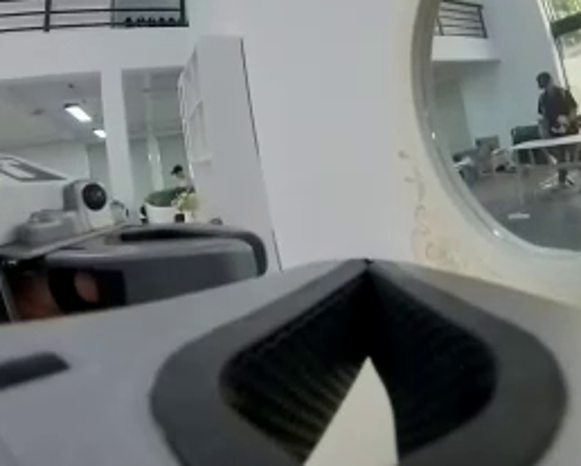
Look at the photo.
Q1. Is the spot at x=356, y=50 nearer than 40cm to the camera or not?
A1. no

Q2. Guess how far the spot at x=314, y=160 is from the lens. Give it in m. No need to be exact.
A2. about 1.17m

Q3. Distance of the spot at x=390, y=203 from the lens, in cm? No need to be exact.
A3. about 83cm

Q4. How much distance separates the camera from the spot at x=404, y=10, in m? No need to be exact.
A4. about 0.54m

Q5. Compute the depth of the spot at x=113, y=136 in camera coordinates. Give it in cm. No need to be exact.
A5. about 320cm

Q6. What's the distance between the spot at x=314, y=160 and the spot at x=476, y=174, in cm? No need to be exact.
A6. about 66cm

